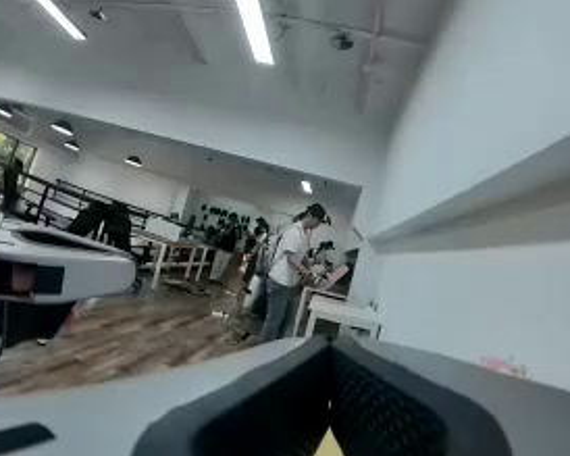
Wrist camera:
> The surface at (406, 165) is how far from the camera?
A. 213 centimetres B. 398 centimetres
A
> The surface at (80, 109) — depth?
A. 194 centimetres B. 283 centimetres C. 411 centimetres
C
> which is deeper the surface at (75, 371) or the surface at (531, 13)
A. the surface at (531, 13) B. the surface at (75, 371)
B
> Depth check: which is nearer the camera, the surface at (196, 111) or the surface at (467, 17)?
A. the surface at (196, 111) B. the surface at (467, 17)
B
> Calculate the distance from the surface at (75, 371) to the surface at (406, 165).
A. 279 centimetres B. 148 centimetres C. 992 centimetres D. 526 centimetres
A
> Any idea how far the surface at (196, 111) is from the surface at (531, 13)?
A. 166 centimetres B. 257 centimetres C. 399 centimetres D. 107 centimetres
C
